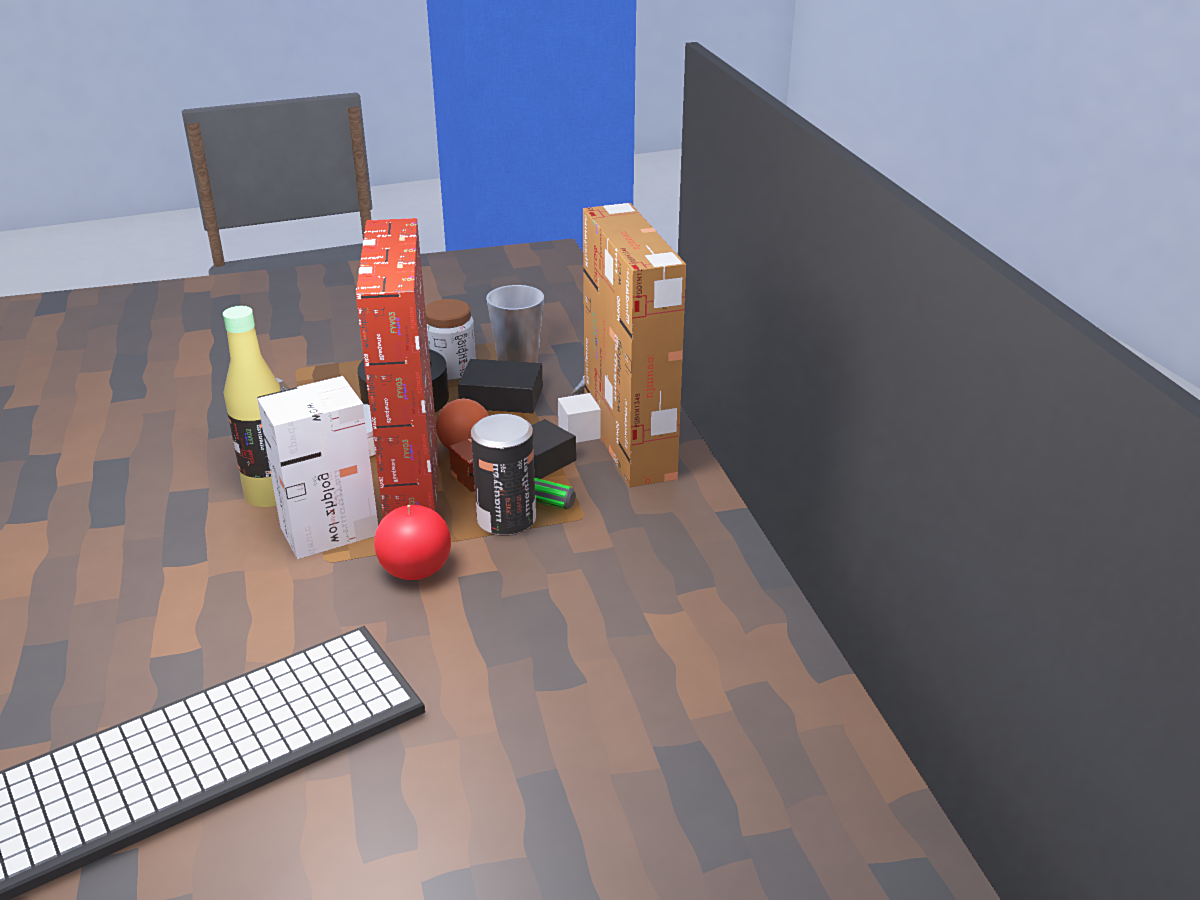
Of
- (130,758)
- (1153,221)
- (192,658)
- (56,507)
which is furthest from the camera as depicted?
(1153,221)

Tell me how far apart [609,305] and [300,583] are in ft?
1.500

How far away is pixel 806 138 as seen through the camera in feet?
4.938

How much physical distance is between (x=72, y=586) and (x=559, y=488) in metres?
0.524

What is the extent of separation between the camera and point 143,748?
3.307ft

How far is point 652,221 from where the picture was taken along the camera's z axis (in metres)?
4.453

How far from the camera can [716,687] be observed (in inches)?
42.93

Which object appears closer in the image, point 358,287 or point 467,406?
point 358,287

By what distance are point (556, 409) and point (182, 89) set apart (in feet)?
11.302

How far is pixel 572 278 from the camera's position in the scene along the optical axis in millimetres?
1876

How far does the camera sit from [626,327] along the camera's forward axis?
50.36 inches

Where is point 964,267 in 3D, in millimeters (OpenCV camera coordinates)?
(368, -184, 1183)

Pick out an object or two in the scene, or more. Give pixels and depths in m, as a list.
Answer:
- can (504, 474): 1.242 m
- ball (458, 421): 1.391 m

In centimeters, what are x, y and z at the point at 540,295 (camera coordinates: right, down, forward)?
(-8.1, -20.9, 158.4)

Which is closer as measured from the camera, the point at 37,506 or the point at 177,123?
the point at 37,506

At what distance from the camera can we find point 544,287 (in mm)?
1847

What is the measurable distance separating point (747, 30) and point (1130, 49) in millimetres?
1996

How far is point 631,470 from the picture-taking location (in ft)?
4.455
